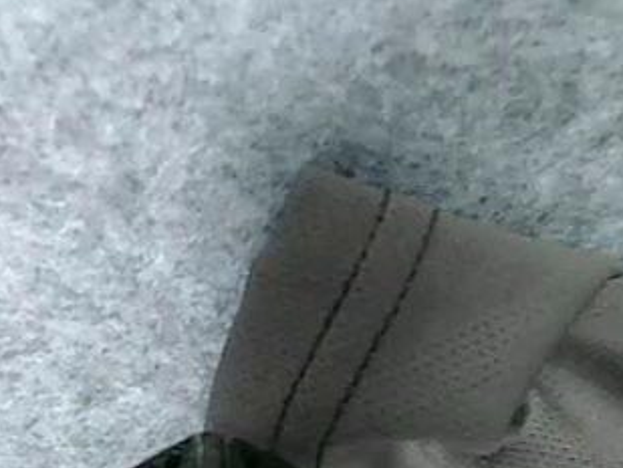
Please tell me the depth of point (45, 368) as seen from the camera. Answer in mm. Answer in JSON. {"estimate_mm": 137}
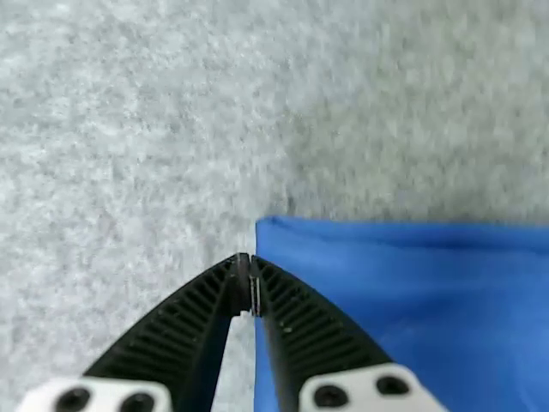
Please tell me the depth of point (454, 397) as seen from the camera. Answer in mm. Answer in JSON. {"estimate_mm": 156}
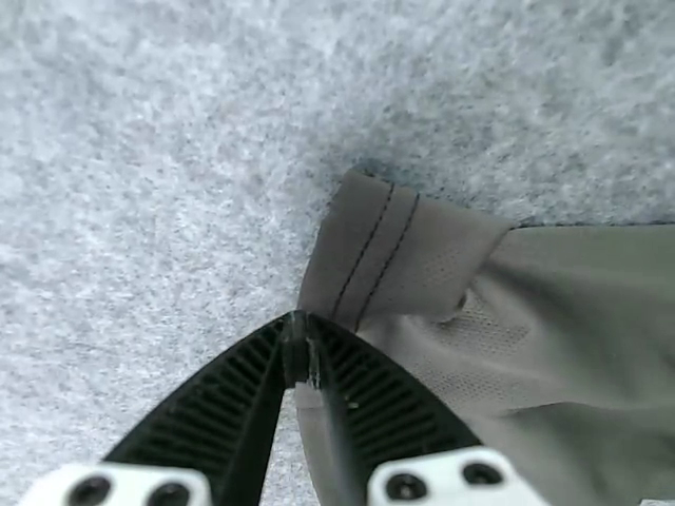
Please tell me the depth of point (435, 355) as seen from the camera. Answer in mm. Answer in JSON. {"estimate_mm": 142}
